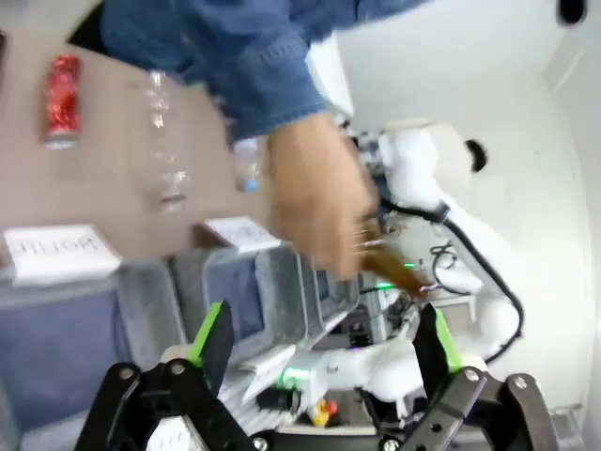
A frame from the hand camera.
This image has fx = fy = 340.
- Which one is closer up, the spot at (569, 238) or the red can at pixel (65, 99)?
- The nearer one is the red can at pixel (65, 99).
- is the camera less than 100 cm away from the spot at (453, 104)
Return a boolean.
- False
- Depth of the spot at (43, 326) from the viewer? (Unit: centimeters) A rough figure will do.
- Somewhere near 32 cm.
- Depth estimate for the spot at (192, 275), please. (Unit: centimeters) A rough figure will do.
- The camera is 50 cm from the spot at (192, 275).
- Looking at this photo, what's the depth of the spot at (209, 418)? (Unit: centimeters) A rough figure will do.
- Maybe 8 cm.
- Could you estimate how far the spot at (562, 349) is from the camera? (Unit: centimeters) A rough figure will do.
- I'd estimate 205 cm.
